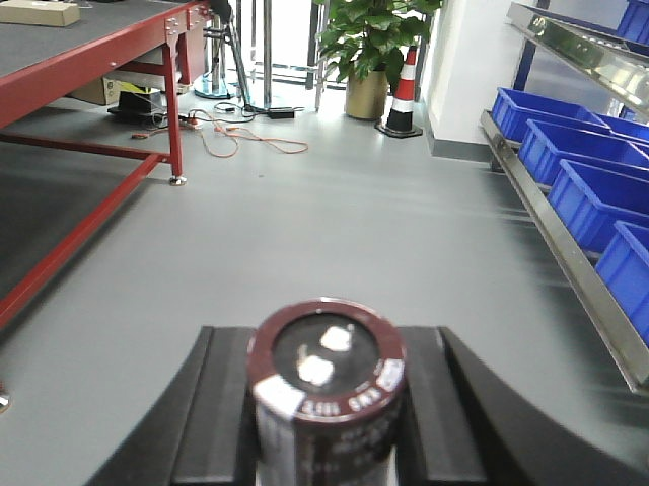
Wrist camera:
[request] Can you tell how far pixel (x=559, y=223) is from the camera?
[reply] 1.68 m
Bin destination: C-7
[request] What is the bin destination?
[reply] The bin destination is C-7.
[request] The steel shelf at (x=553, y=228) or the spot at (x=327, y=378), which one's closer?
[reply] The spot at (x=327, y=378)
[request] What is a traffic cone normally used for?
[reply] It is normally used to warn people or mark off an area.
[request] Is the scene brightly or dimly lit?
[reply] The scene is brightly lit.
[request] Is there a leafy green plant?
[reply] Yes, there is a leafy green plant in the background.
